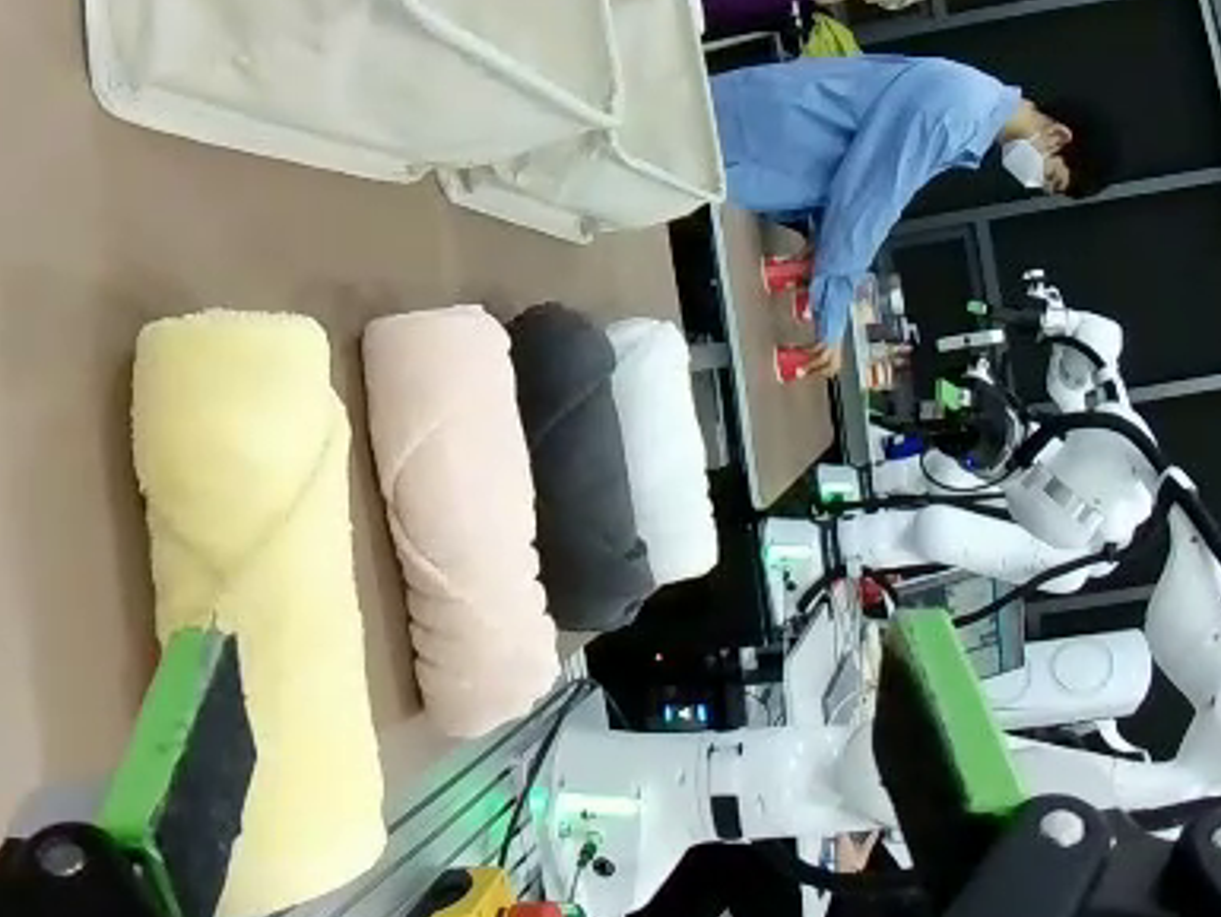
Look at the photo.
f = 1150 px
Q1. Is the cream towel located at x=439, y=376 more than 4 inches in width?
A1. No

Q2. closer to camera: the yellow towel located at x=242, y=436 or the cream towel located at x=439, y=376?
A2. The yellow towel

